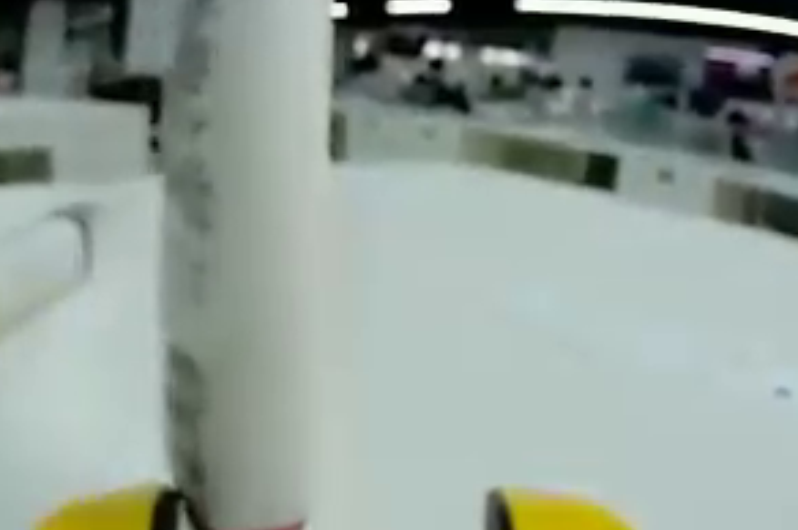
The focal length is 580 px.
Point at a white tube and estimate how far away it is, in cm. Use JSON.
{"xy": [247, 91], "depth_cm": 8.3}
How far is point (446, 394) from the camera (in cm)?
23.7
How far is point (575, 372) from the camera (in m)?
0.259
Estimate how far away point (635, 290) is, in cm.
38.4
